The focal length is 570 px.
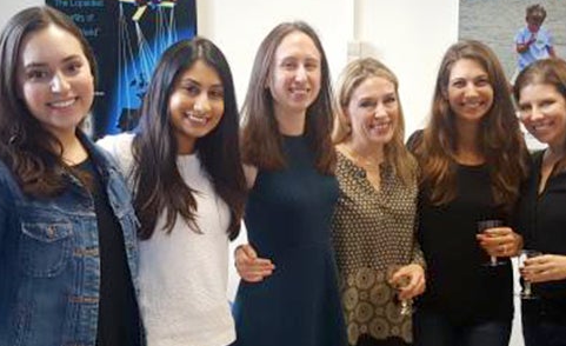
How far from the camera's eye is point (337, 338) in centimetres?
172

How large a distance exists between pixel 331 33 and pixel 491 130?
1.36 m

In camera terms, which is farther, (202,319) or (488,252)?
(488,252)

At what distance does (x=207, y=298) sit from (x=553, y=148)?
1178 millimetres

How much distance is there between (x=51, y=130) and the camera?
123 centimetres

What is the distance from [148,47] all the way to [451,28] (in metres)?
1.58

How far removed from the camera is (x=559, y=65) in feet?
5.77

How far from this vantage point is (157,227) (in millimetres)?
1402

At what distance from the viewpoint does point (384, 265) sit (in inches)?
69.4

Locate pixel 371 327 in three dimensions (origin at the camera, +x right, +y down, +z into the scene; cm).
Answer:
(28, 48, 179)

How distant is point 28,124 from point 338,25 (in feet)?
6.85

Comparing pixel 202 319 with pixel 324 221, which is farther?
pixel 324 221

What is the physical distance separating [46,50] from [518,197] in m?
1.42

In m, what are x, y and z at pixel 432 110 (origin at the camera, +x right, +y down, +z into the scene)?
(0.50, -0.21, 1.91)

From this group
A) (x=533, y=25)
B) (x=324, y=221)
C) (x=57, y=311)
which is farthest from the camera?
(x=533, y=25)

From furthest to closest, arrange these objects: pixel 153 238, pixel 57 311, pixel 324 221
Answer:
pixel 324 221 > pixel 153 238 > pixel 57 311

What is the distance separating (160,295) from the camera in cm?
139

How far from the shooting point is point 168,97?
1.47m

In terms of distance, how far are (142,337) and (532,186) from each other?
1244mm

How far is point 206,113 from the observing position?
57.7 inches

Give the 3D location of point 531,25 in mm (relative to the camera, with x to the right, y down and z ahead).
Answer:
(1281, -762, 2913)

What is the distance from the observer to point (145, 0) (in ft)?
9.60

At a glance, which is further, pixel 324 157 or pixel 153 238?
pixel 324 157
